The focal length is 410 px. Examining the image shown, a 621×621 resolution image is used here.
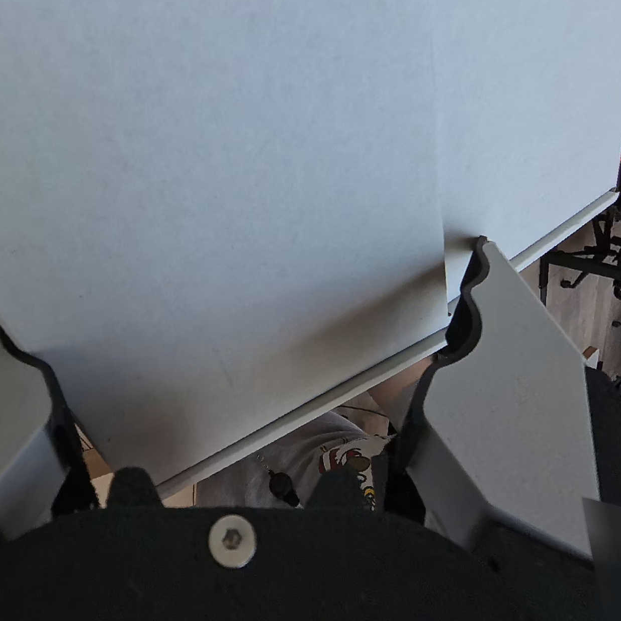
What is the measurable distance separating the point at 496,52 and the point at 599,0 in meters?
0.05

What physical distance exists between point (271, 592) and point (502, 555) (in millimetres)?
31

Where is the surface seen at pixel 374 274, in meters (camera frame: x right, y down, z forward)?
(0.015, -0.010, 0.106)

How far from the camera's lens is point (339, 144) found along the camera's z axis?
0.08m

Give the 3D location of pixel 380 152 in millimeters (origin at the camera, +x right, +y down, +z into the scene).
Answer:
(14, -35, 88)

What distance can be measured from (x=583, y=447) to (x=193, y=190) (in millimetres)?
78

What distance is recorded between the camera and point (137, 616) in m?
0.05

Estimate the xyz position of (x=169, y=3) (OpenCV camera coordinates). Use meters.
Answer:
(-0.022, -0.048, 0.054)

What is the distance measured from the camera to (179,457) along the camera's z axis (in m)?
0.11

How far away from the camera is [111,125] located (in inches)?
2.31

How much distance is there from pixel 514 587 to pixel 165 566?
42mm

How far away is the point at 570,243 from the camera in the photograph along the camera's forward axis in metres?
3.58

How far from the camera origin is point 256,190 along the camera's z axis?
3.06 inches

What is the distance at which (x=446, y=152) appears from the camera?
0.11 m

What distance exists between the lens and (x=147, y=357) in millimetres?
86

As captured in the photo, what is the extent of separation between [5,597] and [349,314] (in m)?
0.08

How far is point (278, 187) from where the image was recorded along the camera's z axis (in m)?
0.08
